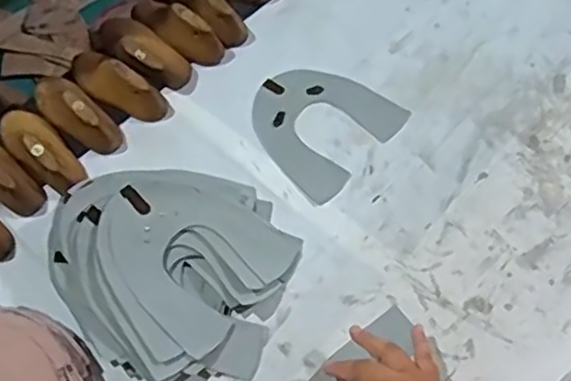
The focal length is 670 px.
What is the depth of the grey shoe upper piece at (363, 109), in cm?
77.6
